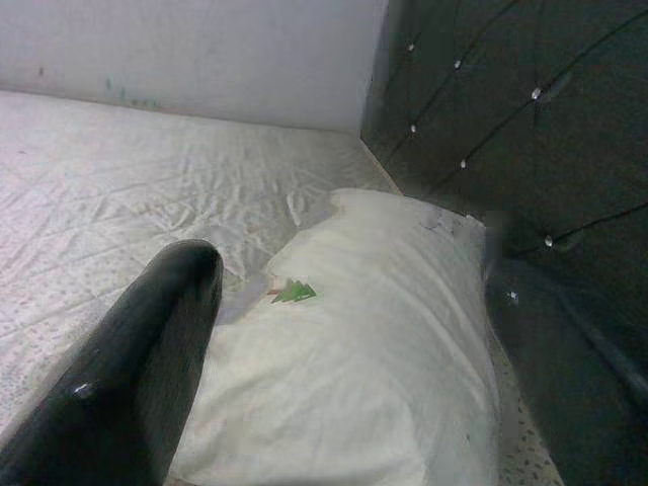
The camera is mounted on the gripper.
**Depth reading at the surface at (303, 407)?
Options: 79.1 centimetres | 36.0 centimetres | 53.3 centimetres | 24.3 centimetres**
36.0 centimetres

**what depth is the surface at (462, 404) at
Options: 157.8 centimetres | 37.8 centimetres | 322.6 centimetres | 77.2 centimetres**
37.8 centimetres

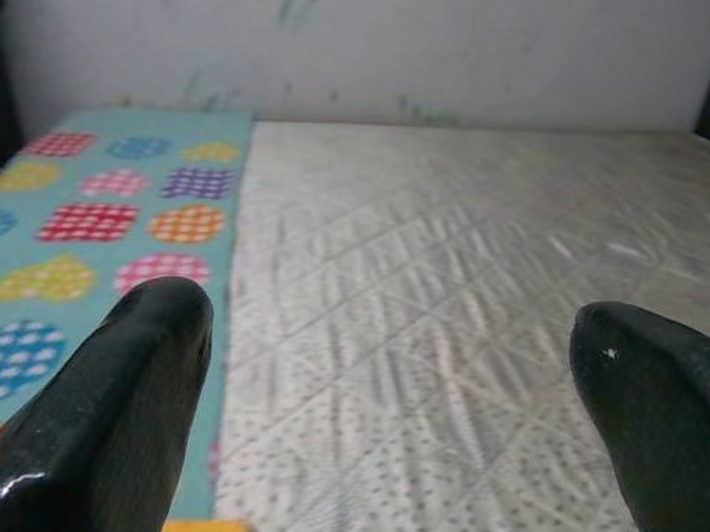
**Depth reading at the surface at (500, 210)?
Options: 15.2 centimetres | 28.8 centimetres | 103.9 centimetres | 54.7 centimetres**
103.9 centimetres

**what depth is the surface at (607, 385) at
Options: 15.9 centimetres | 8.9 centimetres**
8.9 centimetres

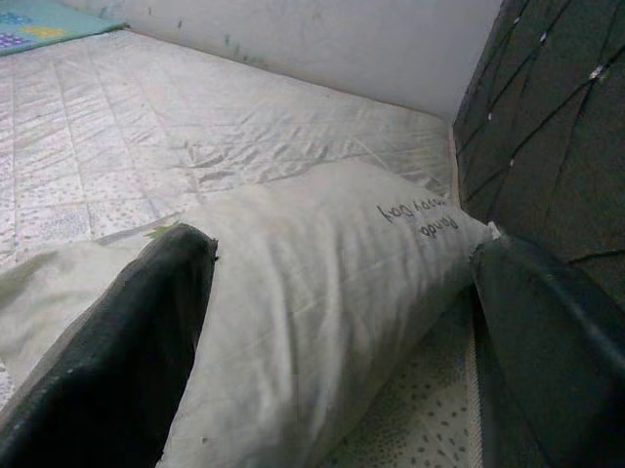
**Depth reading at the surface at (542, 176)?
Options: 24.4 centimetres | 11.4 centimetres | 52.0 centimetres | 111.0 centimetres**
52.0 centimetres

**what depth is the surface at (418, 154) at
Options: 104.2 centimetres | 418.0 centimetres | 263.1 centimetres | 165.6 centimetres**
104.2 centimetres

